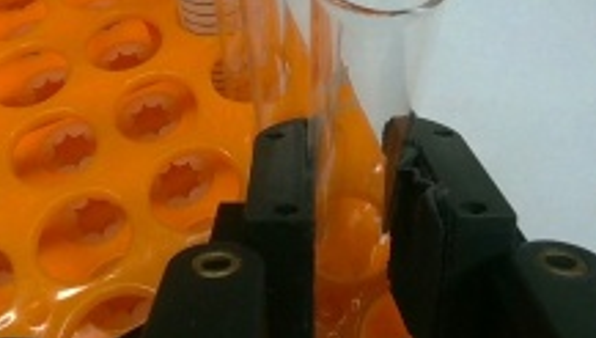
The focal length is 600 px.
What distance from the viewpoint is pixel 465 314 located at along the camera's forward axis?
7.8cm

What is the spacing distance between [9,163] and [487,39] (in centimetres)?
15.5

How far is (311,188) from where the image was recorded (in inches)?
3.24

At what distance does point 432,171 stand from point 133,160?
0.065 meters

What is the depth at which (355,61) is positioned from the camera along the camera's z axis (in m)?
0.065

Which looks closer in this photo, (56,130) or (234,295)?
(234,295)

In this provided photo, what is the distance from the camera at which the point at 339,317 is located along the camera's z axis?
9.3 centimetres

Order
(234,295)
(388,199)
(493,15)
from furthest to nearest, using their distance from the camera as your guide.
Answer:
(493,15)
(388,199)
(234,295)

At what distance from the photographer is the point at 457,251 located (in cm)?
7.4

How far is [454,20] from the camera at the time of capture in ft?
0.685

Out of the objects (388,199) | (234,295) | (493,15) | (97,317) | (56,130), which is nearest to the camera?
(234,295)

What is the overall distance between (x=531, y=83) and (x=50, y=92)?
14.5 centimetres

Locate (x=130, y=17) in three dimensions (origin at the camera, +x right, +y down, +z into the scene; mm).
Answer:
(-41, -37, 145)

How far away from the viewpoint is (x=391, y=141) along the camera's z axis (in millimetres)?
78

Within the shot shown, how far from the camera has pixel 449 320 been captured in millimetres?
78

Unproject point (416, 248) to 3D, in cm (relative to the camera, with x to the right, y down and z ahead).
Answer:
(1.6, 1.1, 8.3)

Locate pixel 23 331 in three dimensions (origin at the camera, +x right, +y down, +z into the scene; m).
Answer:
(-0.047, 0.028, 0.103)

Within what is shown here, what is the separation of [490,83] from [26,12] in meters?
0.139

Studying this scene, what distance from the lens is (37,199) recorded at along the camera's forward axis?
0.386 ft

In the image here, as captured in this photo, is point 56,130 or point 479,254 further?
point 56,130

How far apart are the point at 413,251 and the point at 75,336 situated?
2.40 inches

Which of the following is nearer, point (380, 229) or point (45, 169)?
point (380, 229)

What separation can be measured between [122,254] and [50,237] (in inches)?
0.61
